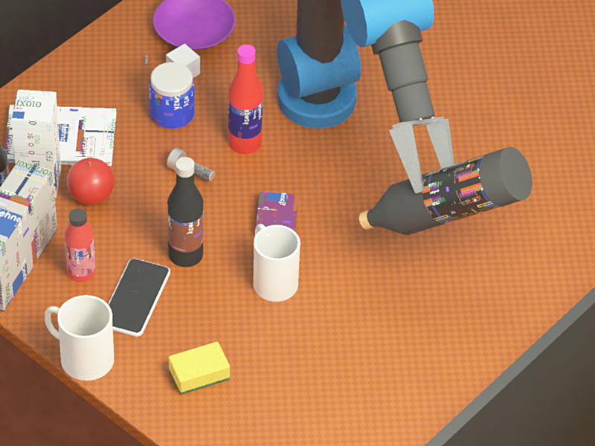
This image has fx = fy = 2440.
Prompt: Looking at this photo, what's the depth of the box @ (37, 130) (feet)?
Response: 13.6

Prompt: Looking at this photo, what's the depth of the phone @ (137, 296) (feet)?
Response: 13.5

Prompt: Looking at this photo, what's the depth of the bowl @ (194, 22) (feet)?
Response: 15.0

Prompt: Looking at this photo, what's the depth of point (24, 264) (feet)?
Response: 13.5

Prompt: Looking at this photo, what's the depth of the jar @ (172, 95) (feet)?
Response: 14.2

